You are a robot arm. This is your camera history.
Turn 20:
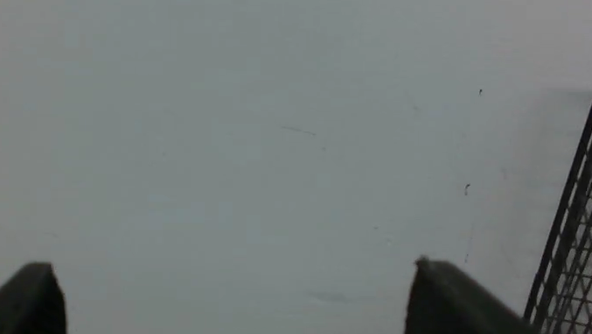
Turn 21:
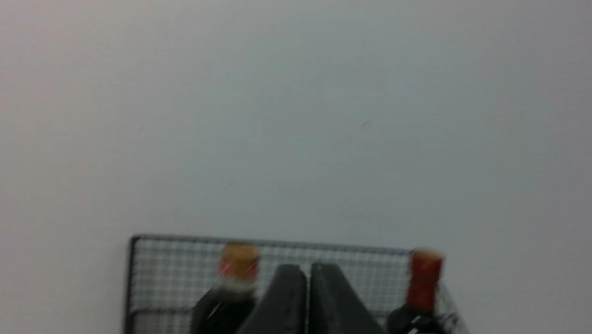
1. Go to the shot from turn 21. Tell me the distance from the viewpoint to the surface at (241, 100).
Depth: 54cm.
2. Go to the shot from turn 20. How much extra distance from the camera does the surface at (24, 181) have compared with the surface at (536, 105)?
About 6cm further away.
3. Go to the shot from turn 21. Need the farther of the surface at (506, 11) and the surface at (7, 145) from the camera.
The surface at (506, 11), by depth.
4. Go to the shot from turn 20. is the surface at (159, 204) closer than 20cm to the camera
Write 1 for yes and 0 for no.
0
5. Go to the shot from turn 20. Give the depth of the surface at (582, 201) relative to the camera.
I'd estimate 32cm.
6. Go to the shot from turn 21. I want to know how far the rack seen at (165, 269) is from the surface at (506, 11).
Straight line: 46cm.
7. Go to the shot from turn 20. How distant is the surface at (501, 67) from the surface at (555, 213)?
Best guess: 7cm.
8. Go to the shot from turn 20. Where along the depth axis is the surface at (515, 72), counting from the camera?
The depth is 33cm.
